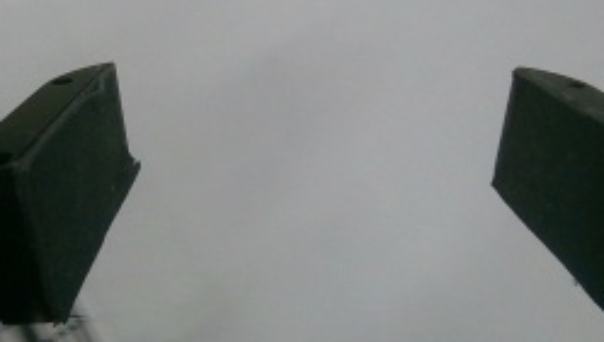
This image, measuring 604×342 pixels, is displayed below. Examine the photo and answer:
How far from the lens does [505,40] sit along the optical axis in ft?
0.820

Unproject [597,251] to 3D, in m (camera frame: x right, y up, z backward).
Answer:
(0.047, -0.013, -0.086)

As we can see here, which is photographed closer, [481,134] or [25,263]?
[25,263]

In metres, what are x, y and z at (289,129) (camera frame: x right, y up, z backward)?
(-0.005, 0.017, -0.220)

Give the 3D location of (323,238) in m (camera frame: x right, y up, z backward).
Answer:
(0.008, -0.027, -0.210)

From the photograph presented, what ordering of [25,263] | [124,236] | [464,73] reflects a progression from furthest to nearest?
[464,73] > [124,236] > [25,263]

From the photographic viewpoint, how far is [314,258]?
0.207 m

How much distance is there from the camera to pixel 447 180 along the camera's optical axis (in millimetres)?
225

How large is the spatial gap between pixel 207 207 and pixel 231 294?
35mm

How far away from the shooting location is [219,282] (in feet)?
0.648

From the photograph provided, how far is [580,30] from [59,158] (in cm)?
25.7

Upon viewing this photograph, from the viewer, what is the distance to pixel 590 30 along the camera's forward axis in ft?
0.845

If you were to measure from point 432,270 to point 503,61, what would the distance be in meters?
0.105

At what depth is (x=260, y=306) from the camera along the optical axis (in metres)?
0.198

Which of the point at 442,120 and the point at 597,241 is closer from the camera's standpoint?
the point at 597,241

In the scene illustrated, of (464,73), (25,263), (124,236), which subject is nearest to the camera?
(25,263)

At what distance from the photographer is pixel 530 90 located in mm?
99

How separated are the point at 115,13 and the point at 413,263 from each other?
16.3 cm

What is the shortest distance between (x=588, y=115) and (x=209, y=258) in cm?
14.6

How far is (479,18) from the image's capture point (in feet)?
0.825

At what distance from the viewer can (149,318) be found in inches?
7.44

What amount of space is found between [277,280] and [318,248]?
20 millimetres
